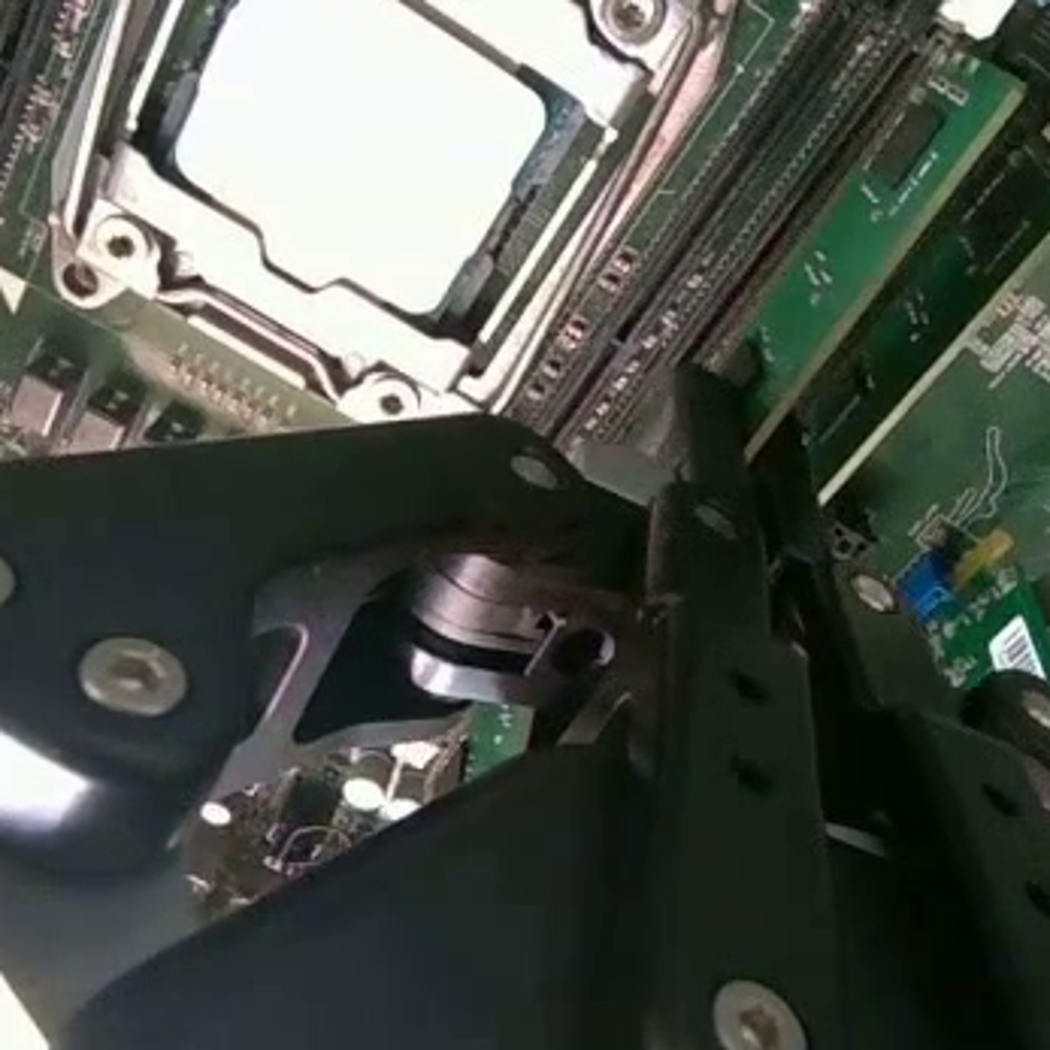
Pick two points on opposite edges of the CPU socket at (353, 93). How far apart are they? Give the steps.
True size ≈ 7.8 cm
Edge pixels: (113, 4), (638, 199)
Size in the image = √((638 - 113)² + (199 - 4)²) = 560 px
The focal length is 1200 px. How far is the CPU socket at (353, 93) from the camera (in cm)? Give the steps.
Distance from the camera = focal length · true size / size in the image = 1200 · 7.8 / 560 = 16.7 cm
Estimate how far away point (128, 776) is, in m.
0.069
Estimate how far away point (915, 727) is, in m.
0.102
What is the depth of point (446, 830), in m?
0.078
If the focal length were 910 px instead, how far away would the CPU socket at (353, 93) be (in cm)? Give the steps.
Distance from the camera = focal length · true size / size in the image = 910 · 7.8 / 560 = 12.7 cm
